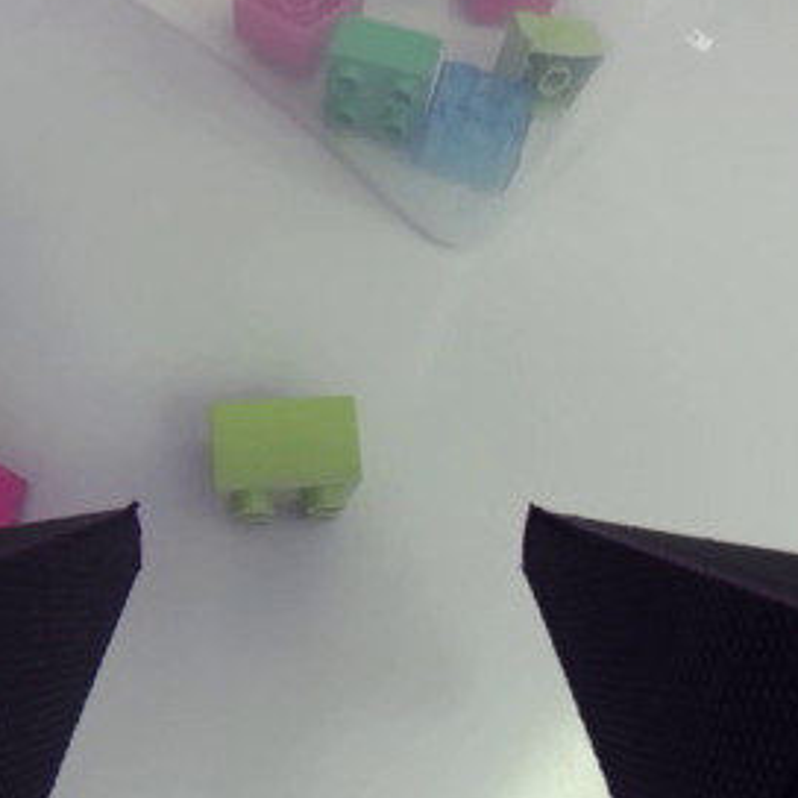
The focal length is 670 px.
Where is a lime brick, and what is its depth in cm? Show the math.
Pixel: (288, 456)
Edges: (209, 459), (359, 459)
Size in pixels = 359 - 209 = 150 px
Actual size ≈ 3.2 cm
Distance = focal length * actual size / size in pixels = 670 * 3.2 / 150 = 14.3 cm
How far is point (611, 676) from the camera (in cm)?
7.5
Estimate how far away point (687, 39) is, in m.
0.256
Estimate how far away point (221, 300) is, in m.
0.185
